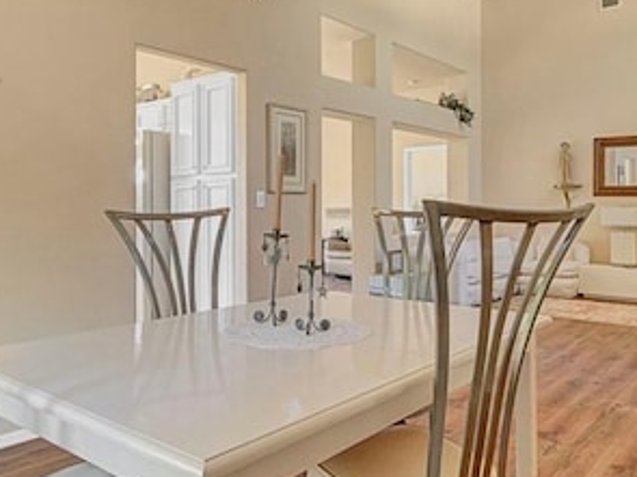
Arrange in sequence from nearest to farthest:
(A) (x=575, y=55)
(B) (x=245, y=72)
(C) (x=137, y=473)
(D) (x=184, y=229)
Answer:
(C) (x=137, y=473)
(B) (x=245, y=72)
(D) (x=184, y=229)
(A) (x=575, y=55)

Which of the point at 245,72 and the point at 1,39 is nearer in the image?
the point at 1,39

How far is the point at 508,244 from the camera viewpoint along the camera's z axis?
242 inches

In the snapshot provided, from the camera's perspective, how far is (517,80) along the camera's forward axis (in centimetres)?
804

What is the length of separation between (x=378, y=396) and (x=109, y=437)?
20.8 inches

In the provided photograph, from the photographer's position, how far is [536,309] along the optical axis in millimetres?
1426

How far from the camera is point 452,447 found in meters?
1.62

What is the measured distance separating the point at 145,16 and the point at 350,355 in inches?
105

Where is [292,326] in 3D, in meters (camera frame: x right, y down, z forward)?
(-0.08, 0.27, 1.82)

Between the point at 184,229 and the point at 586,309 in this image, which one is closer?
the point at 184,229

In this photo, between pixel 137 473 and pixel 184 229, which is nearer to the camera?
pixel 137 473

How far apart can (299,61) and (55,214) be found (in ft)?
7.71

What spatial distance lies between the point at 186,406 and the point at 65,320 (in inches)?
87.1

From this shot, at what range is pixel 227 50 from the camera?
386cm

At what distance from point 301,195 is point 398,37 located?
7.97 ft

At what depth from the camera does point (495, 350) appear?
4.16 ft

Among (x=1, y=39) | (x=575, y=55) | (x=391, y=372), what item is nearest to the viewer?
(x=391, y=372)

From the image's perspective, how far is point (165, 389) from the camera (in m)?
1.23

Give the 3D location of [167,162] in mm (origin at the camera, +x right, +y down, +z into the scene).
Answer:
(-1297, -662, 4888)

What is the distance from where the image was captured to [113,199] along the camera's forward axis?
323 centimetres

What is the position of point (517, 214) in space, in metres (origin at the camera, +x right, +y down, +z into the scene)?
(0.41, -0.05, 1.19)

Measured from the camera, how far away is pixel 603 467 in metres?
2.57

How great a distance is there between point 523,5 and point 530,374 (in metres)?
7.28
